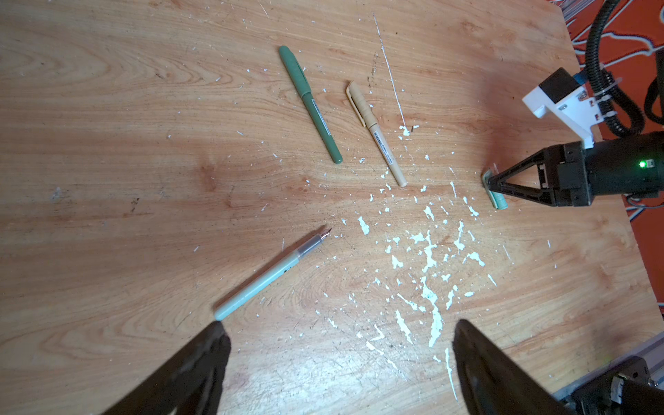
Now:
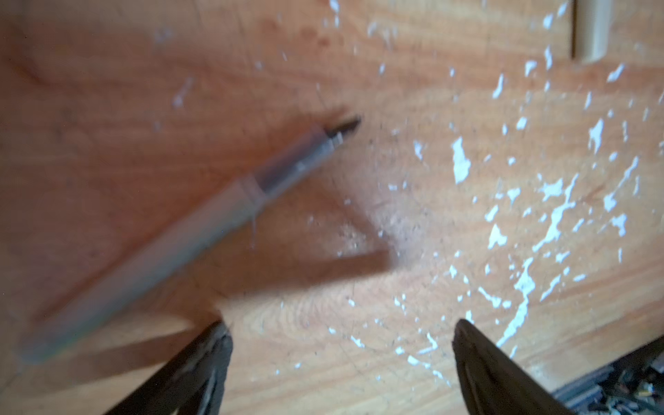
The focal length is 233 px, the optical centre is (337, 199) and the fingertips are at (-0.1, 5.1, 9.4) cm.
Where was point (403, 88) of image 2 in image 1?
[333, 200]
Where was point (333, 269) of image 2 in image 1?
[315, 274]
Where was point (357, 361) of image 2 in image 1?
[334, 339]
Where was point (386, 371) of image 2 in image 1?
[354, 351]
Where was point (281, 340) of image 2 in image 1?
[293, 315]
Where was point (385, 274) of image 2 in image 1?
[340, 279]
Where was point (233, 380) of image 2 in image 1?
[268, 339]
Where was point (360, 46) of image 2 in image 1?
[317, 190]
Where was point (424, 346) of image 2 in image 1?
[375, 334]
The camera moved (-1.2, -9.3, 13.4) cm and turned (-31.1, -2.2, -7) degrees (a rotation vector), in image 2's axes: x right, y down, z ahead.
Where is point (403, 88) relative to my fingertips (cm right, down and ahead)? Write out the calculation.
Same point in image 1: (333, 200)
Lens distortion: small
With the camera's turn undone = (333, 200) rotated by (31.1, 2.2, 7) degrees = (351, 60)
Disparity in x = 351 − 403 = -52 px
Pixels from centre = 351 − 337 = 14 px
Depth = (focal length × move right − pixels from centre × move ahead) / disparity = (233 × (-1.2) − 14 × 13.4) / (-52) = (-279.6 − 187.6) / (-52) = -467.2 / (-52) = 9.0 cm
Right of the camera ≈ 2.6 cm
Down from the camera ≈ -4.0 cm
Offset = (right, down, depth) − fingertips = (2.6, -4.0, 9.0) − (-0.1, 5.1, 9.4) = (2.7, -9.1, -0.4) cm
Between the fingers? no
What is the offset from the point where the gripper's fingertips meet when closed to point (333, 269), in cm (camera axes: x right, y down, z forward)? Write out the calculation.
Same point in image 1: (315, 274)
Lens distortion: small
With the camera's turn undone = (315, 274) rotated by (31.1, 2.2, 7) degrees = (324, 142)
Disparity in y = 142 − 269 = -127 px
Pixels from centre = 142 − 199 = -57 px
Depth = (focal length × move down − pixels from centre × move ahead) / disparity = (233 × (-9.3) − (-57) × 13.4) / (-127) = (-2166.9 − (-763.8)) / (-127) = -1403.1 / (-127) = 11.0 cm
Right of the camera ≈ -0.2 cm
Down from the camera ≈ 3.1 cm
Offset = (right, down, depth) − fingertips = (-0.2, 3.1, 11.0) − (-0.1, 5.1, 9.4) = (-0.1, -2.0, 1.6) cm
Between the fingers? no
